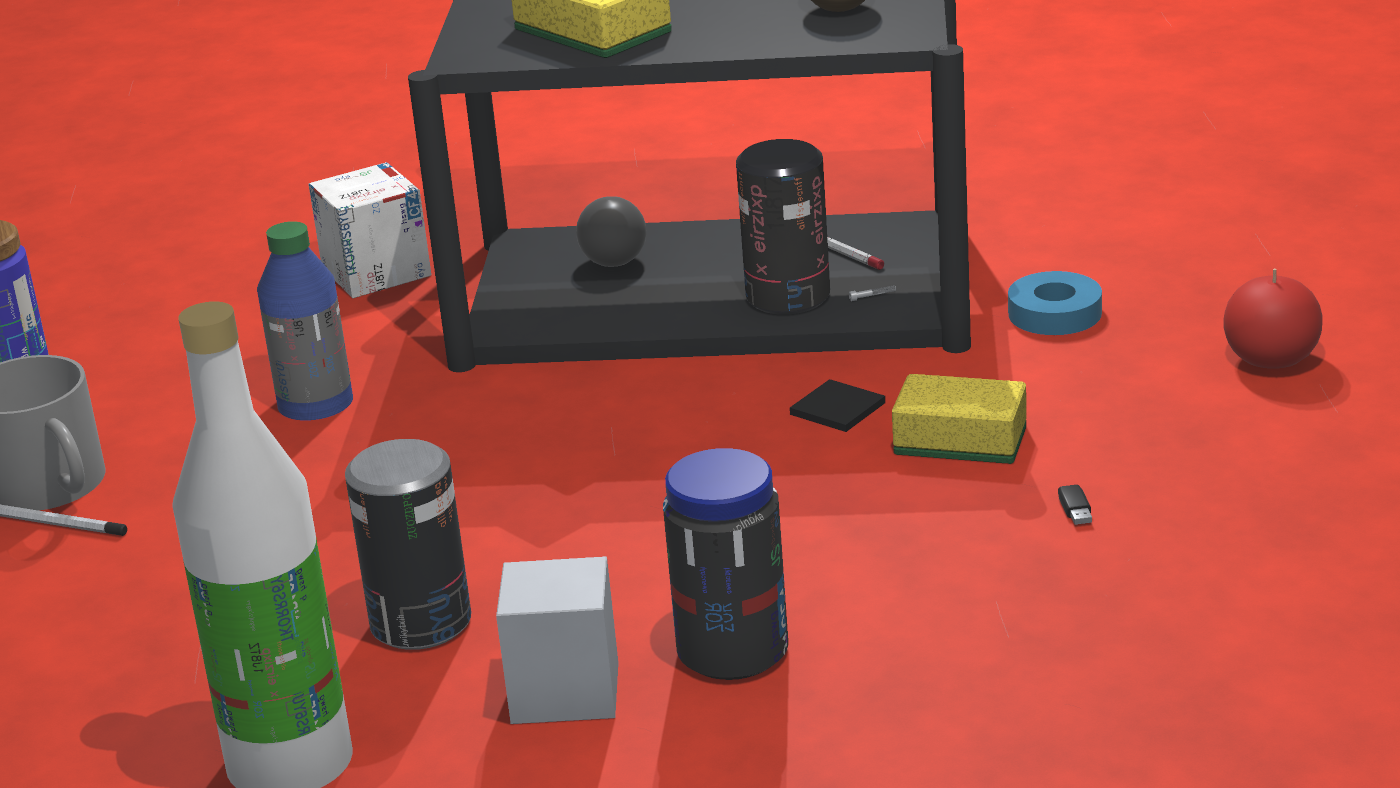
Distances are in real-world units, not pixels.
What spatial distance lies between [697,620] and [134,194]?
96.6 centimetres

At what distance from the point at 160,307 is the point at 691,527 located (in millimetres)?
740

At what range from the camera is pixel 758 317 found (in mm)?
1966

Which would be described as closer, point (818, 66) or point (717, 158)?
point (818, 66)

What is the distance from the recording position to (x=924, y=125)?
231.1 centimetres

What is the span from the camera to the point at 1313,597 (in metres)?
1.60

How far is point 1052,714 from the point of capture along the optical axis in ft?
4.98

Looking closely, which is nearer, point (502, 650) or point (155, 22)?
point (502, 650)

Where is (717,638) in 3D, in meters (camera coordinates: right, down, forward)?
(0.011, 0.149, 1.552)

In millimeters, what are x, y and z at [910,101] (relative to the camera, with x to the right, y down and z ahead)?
(195, -271, 2363)

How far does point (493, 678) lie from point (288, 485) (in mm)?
231

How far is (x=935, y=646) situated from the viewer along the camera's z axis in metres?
1.59

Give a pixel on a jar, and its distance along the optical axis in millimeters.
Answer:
(725, 563), 1525 millimeters

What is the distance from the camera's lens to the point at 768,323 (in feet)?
6.42

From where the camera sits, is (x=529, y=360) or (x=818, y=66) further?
(x=529, y=360)

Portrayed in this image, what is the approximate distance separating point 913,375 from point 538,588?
1.325ft

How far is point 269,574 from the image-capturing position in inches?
56.34

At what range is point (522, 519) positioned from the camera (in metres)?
1.76
